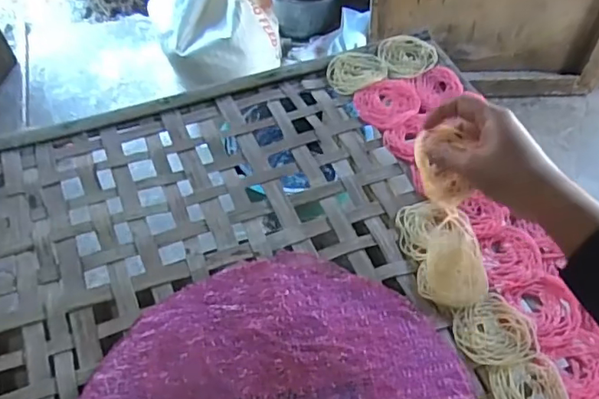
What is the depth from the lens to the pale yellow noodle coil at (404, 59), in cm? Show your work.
Edge pixels: (376, 55), (438, 55)
Physical size across the view ~ 8.0 cm
Size in pixels = 438 - 376 = 62 px
Focal length ~ 530 px
Depth = focal length * physical size / size in pixels = 530 * 8.0 / 62 = 68.4 cm
